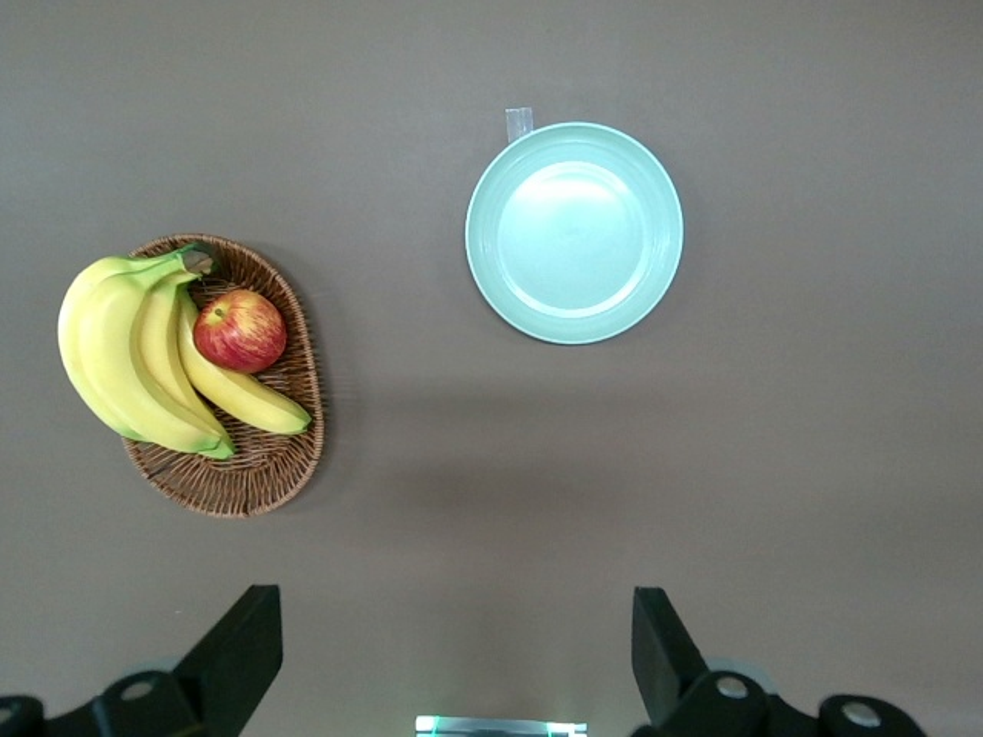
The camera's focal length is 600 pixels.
> Is the apple at [240, 329] rightward of where the gripper currently is?
No
> Gripper-to-banana at [254, 403] alignment offset, please. Report lengths in millimeters. Count right and down as positive.
(-215, -2)
> In the gripper's own coordinates, how far up or down is the apple at [240, 329] from its approach axis? Report lengths in millimeters. Positive means down.
-71
> Determine the axial distance between the fingertips and the banana at [254, 403]. Report lengths in millimeters.
389
